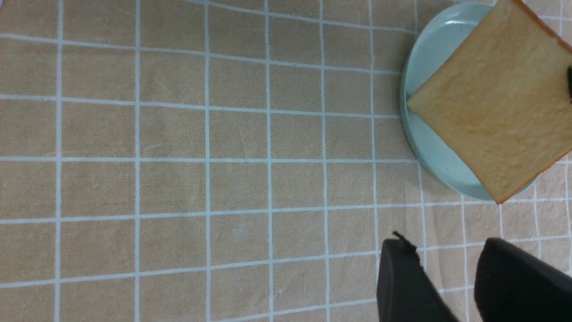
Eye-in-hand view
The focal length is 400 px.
### Depth of the point at (x=332, y=137) from the viewer? Tell me briefly.
The distance between the lens and the point at (x=332, y=137) is 337 millimetres.

### Is the plate at (x=424, y=72) nearer the camera than the point at (x=243, y=244) is?
no

### What distance is the held slice at (x=491, y=107) from the camera at? Tell me briefly.
In this image, the depth of the held slice at (x=491, y=107) is roughly 330 millimetres.

### What's the depth to the point at (x=559, y=61)? Tell me briefly.
The point at (x=559, y=61) sits 299 millimetres from the camera.

### What's the length of the vector from the point at (x=332, y=137) to the plate at (x=424, y=72)? Tell me briefly.
The 3D distance between the point at (x=332, y=137) and the plate at (x=424, y=72) comes to 118 millimetres.

### At what distance from the camera does the point at (x=398, y=204) appear? Tell me briefly.
From where the picture was taken, the point at (x=398, y=204) is about 361 millimetres away.

### Guess how far the point at (x=418, y=146) is from the lens. Tell me briefly.
The camera sees the point at (x=418, y=146) at a depth of 353 millimetres.

### Report the depth value at the point at (x=346, y=83). Tell me briefly.
Relative to the camera, the point at (x=346, y=83) sits at a depth of 347 millimetres.

